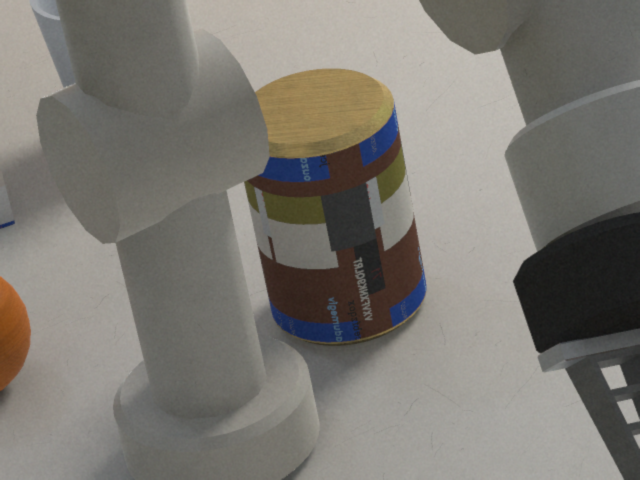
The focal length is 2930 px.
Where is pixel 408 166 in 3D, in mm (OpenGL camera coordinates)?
(45, 37, -1477)

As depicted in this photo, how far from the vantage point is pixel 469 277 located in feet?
4.54

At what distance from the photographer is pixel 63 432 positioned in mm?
1331

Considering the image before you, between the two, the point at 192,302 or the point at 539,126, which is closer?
the point at 539,126

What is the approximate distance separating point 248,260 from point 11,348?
0.472 feet

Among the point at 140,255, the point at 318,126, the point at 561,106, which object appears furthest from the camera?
the point at 318,126

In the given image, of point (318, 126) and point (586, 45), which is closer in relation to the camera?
point (586, 45)

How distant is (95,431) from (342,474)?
127mm

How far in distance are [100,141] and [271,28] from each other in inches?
18.25

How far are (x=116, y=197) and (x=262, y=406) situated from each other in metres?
0.14

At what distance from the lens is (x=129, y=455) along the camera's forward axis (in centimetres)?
127.7

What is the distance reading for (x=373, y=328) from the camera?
134.5cm

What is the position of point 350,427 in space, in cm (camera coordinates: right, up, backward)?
(1.4, -8.3, -129.8)

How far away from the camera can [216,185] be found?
1208 mm

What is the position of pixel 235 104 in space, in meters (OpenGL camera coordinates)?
(-0.034, 0.055, -1.195)

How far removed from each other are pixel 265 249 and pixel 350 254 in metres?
0.04

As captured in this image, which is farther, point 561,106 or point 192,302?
point 192,302

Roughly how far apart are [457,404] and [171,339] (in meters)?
0.14

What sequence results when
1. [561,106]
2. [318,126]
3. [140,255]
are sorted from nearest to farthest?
[561,106] → [140,255] → [318,126]

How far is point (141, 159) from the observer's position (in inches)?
46.39

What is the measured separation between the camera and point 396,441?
128.4cm

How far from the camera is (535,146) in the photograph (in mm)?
941

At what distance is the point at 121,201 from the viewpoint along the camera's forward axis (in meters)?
1.18
